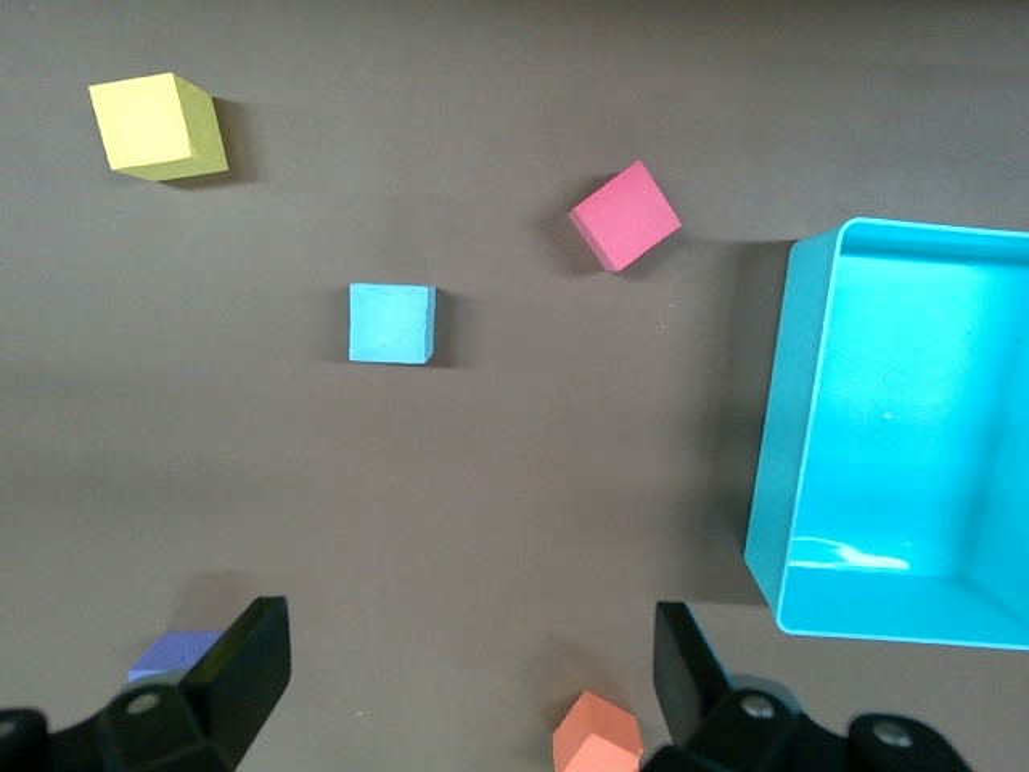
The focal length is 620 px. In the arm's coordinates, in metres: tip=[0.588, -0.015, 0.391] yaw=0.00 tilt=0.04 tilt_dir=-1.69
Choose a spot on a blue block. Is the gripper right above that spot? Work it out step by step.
Blue block: pixel (391, 314)
Where the gripper would land: (504, 387)
Offset right in the image ≈ -0.086 m
Offset up in the image ≈ 0.067 m
Image right, in the arm's axes = (cos(yaw), sin(yaw)) = (cos(0.00), sin(0.00)) = (1.000, 0.000)
Image up, in the arm's axes = (-sin(yaw), cos(yaw)) = (0.000, 1.000)
Move = offset right * image right + offset up * image up = -0.086 * (1.000, 0.000) + 0.067 * (0.000, 1.000) = (-0.086, 0.067) m
Goal = tip + move = (0.588, -0.015) + (-0.086, 0.067) = (0.502, 0.052) m
Distance to move = sqrt((-0.086)^2 + 0.067^2) = 0.109 m
Lined up (within 0.02 m)? 0.109 >= 0.02, so no
